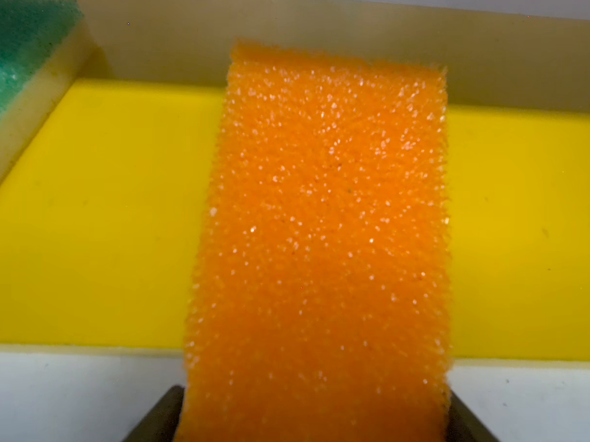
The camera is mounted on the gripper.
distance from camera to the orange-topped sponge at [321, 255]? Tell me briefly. About 8.7cm from the camera.
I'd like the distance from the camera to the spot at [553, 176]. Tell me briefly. About 14.0cm.
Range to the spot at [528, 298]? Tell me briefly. 11.4cm or so.
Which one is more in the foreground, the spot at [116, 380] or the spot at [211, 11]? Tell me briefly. Looks like the spot at [116, 380].
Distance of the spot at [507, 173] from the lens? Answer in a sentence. That's 14.0cm.
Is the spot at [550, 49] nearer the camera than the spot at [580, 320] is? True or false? False.
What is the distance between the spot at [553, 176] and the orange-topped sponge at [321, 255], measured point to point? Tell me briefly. Around 12.2cm, point to point.
